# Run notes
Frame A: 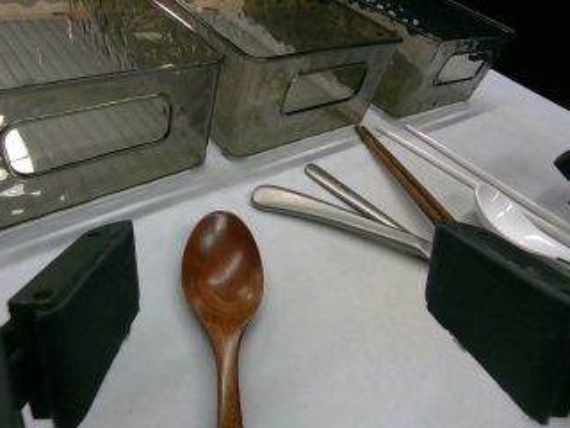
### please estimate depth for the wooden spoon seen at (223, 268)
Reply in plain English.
It's roughly 189 mm from the lens.

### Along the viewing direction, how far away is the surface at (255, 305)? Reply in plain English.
Looks like 185 mm.

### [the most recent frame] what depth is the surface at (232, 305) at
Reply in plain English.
Roughly 180 mm from the viewpoint.

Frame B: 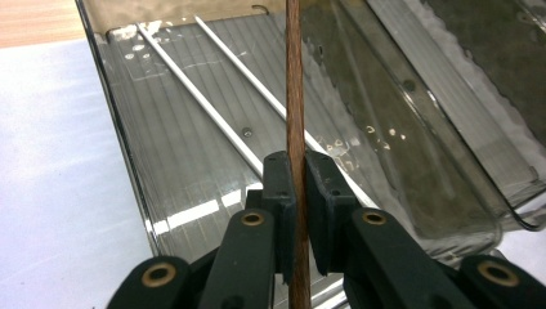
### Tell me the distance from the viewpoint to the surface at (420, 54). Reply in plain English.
Roughly 296 mm.

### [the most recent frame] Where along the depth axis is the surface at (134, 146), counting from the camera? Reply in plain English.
Approximately 194 mm.

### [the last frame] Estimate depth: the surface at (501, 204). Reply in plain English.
I'd estimate 147 mm.

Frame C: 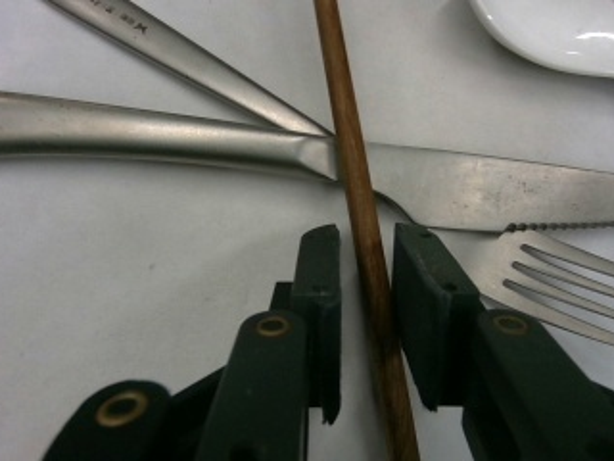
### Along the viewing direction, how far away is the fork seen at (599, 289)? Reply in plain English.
Maybe 114 mm.

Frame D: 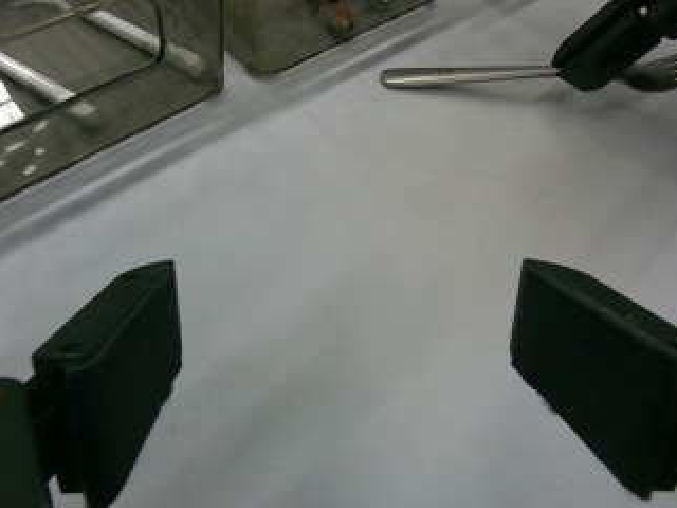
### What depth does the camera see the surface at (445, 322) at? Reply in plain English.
It's roughly 182 mm from the lens.

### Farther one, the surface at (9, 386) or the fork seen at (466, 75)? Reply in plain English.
The fork seen at (466, 75), by depth.

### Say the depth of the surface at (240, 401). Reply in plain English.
152 mm.

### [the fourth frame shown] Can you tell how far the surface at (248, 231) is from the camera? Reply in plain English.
Roughly 187 mm from the viewpoint.

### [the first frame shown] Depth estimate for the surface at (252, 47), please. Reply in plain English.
Close to 411 mm.

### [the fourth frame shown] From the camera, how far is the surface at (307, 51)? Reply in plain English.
Roughly 241 mm from the viewpoint.

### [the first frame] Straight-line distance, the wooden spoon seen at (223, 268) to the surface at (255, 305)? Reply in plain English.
Best guess: 24 mm.

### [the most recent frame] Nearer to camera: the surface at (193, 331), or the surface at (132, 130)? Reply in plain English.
the surface at (193, 331)

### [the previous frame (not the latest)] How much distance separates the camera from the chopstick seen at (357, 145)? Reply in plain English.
About 102 mm.

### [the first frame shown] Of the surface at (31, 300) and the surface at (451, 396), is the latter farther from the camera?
yes

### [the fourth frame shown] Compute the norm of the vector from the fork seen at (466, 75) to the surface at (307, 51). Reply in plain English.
88 mm or so.

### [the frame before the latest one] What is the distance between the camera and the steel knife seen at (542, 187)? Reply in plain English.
111 mm, roughly.

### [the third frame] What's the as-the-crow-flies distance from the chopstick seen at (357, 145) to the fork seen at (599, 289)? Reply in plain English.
Close to 82 mm.

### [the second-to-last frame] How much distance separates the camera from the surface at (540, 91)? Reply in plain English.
The surface at (540, 91) sits about 128 mm away.

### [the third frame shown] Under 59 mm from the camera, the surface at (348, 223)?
no

